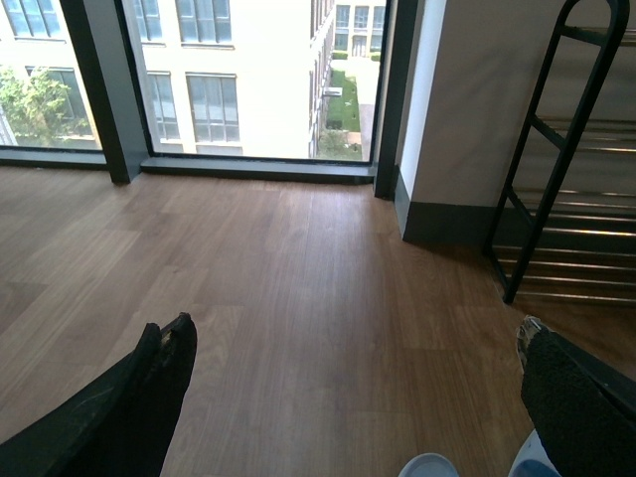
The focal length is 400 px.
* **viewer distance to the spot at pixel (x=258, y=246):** 38.8 inches.
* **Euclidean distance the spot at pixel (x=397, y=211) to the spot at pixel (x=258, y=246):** 16.8 inches.
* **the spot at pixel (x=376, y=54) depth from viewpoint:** 50.6 inches.
